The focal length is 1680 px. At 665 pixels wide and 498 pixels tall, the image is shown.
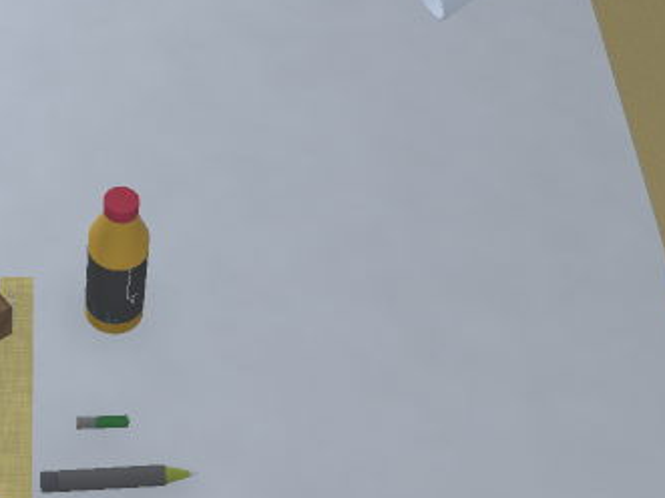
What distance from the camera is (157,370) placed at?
4.809 feet

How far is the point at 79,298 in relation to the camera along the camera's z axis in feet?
4.934

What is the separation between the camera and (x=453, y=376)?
1509mm

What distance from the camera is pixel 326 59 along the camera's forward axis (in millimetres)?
1748

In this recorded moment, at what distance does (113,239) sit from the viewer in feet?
4.578
